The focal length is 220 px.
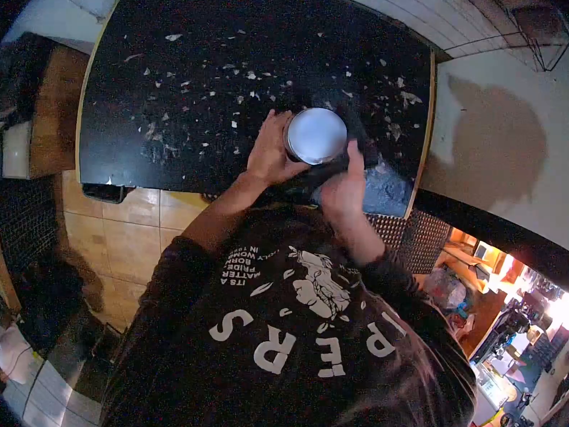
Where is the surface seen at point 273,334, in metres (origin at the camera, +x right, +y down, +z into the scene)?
(-0.010, 0.101, 0.166)

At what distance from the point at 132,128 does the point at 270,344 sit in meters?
0.493

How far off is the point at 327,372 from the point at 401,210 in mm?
520

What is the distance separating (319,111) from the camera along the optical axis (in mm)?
300

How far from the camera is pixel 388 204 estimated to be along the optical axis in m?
0.538

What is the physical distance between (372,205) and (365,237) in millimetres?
246

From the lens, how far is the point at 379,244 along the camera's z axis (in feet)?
1.051

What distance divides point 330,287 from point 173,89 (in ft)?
1.533

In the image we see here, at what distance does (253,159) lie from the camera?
1.373 feet

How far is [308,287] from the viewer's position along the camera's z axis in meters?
0.234

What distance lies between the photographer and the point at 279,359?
146 millimetres

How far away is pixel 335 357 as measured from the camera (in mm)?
155

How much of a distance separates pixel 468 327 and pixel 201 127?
269.4 cm

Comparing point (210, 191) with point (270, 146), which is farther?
point (210, 191)

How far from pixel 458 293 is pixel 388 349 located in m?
2.140

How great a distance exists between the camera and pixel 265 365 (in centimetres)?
14.0

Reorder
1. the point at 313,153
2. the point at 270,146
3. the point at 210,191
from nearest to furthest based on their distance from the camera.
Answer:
the point at 313,153, the point at 270,146, the point at 210,191

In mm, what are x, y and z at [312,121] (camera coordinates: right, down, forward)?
(41, -135, 305)

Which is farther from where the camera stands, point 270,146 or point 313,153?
point 270,146

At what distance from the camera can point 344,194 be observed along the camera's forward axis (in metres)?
0.304

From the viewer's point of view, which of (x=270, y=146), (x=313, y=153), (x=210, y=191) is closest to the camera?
(x=313, y=153)

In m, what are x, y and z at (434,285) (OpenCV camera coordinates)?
(1.506, 0.719, 1.764)
